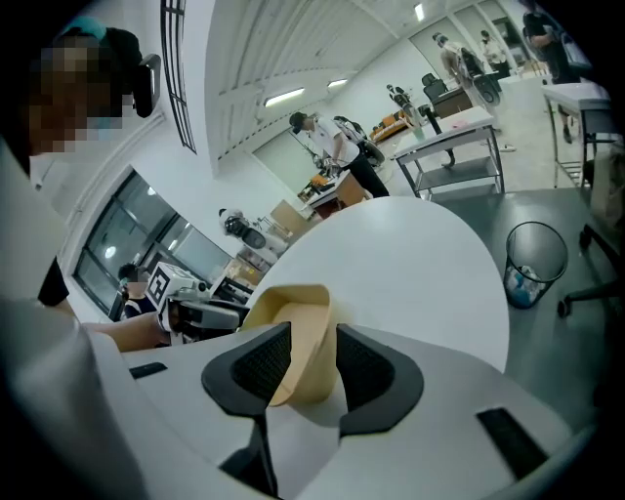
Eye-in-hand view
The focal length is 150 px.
Seen from the camera, the point at (394,142) lies further off than the point at (368,175) by about 6 ft.
A straight line from the point at (394,142) to the point at (264,243) would be 15 ft long.
The 3D distance between the point at (393,162) and the point at (257,156) comes to 11 ft.
Relative to the camera, the point at (257,156) sits at a depth of 12 ft.
The additional distance from the camera to the point at (305,138), beyond the point at (180,217), is 4 ft.
As far as I can tell, the point at (393,162) is 9 ft from the camera.
The distance between the lens and the point at (264,243) is 9 ft.
